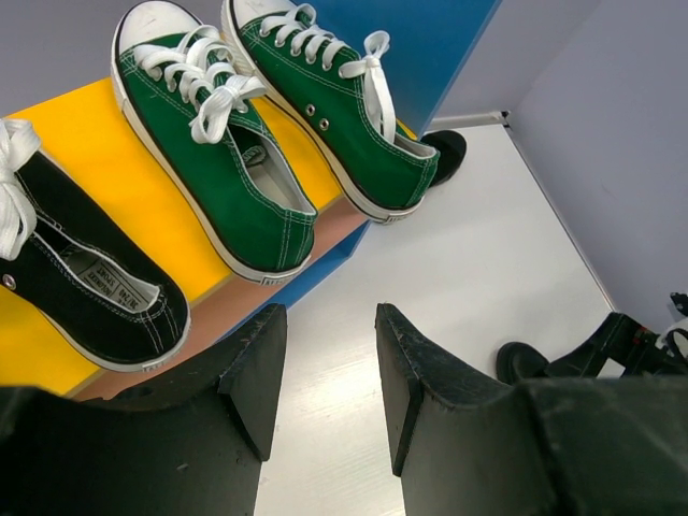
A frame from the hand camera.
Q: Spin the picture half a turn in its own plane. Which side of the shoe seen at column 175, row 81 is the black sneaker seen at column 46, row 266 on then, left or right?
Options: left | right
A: right
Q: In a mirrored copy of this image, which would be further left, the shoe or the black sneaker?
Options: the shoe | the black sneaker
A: the shoe
